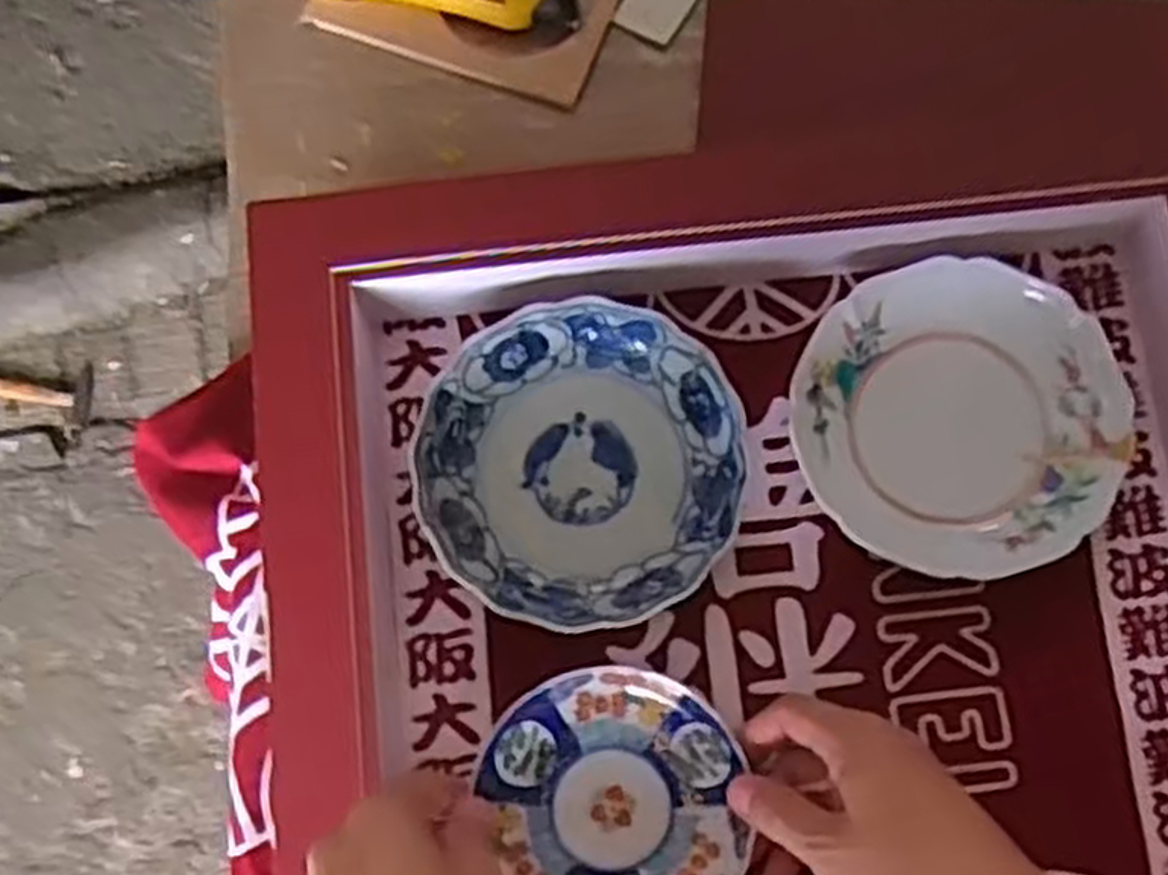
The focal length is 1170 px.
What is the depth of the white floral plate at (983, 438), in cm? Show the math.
Edges: (789, 417), (1135, 417)
Actual span ≈ 15.8 cm
Apparent span = 1135 - 789 = 346 px
Distance = focal length · actual span / apparent span = 1170 · 15.8 / 346 = 53.4 cm
